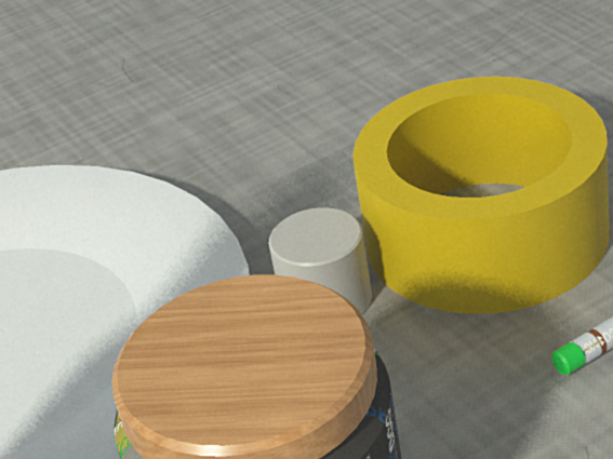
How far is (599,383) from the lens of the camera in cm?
54.1

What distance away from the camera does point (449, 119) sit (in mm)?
630

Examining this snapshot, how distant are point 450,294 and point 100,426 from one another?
14.8cm

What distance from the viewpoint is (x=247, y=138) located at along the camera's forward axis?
2.333 feet

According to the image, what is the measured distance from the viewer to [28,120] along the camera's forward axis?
75.6 centimetres

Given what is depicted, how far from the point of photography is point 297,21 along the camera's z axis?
0.800 m

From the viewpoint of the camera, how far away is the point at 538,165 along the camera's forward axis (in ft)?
2.078

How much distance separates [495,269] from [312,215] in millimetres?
79

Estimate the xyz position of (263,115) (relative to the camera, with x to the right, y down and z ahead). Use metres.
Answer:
(-0.022, -0.058, 0.727)

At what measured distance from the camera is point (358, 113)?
0.715 m

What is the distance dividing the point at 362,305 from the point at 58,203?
0.165m

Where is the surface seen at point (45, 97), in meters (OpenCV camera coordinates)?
(-0.140, -0.071, 0.772)

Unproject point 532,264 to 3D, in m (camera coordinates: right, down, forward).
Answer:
(0.089, 0.014, 0.568)

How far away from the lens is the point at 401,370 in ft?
1.844

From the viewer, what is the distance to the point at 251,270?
24.67 inches

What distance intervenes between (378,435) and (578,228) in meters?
0.185
